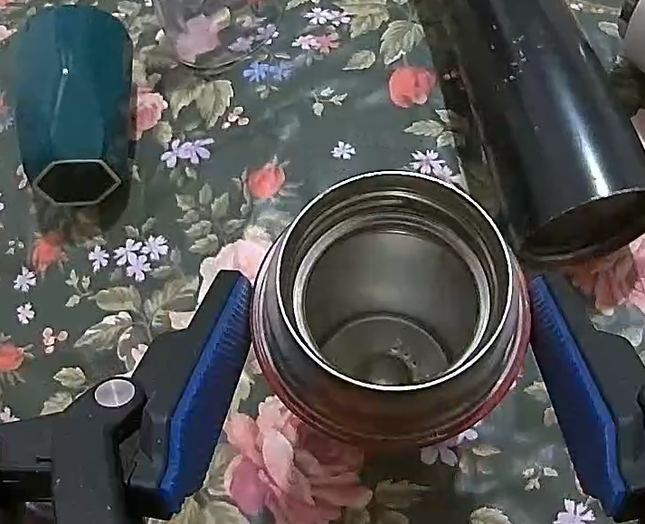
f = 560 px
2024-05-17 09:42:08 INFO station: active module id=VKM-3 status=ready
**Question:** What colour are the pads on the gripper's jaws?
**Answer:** The pads are blue.

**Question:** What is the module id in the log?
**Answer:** VKM-3

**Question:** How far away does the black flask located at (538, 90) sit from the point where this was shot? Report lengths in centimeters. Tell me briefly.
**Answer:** Around 18.9 centimetres.

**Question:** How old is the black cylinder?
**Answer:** Can't tell from the photo.

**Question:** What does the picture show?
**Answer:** A gripper with blue-padded jaws is around an open, steel-lined container on a floral tablecloth, with a teal object, a black cylinder and a clear container nearby.

